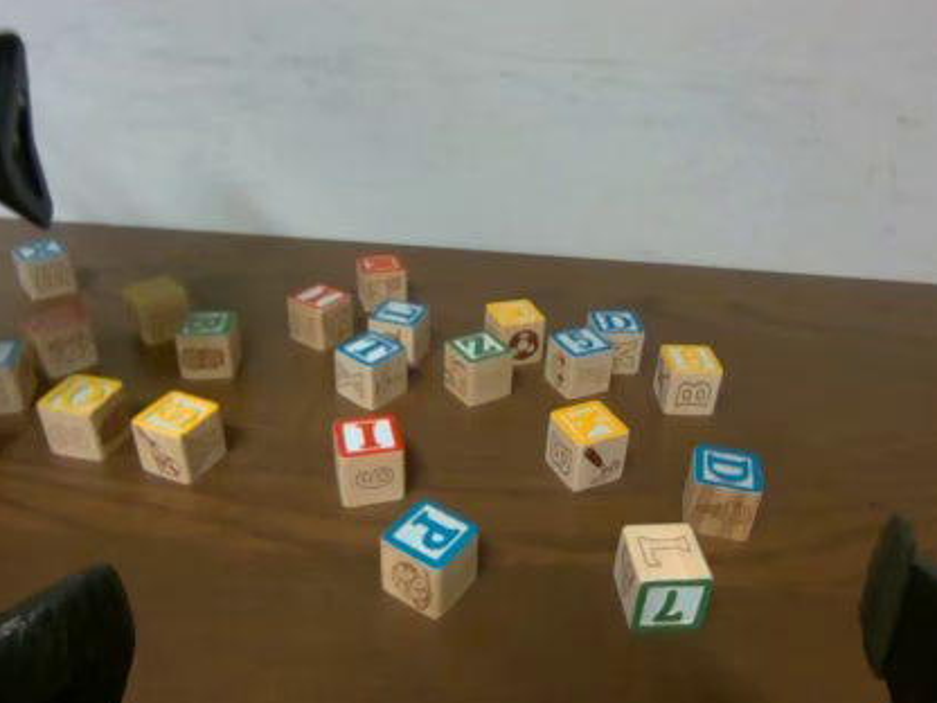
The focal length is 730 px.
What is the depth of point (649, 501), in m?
0.365
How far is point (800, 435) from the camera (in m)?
0.420
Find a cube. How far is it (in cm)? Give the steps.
Pixel: (433, 537)
Endpoints: (403, 603), (452, 511)
Apparent size = sqrt((452 - 403)**2 + (603 - 511)**2) = 104 px
Actual size ~ 4.2 cm
Depth = focal length * actual size / apparent size = 730 * 4.2 / 104 = 29.5 cm
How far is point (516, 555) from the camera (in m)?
0.328
